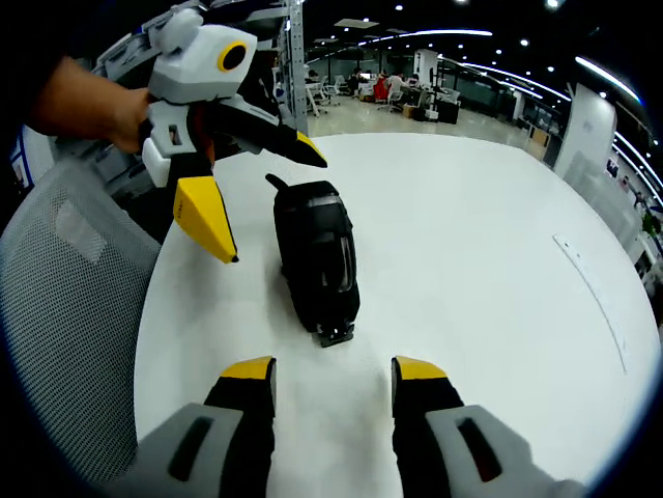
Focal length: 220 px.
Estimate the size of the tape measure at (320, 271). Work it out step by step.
Physical size ≈ 11.3 cm
Opposite edges: (305, 182), (333, 344)
Size in pixels = sqrt((333 - 305)^2 + (344 - 182)^2) = 164 px
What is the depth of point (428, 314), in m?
0.165
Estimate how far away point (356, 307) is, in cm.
14.8
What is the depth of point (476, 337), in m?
0.146
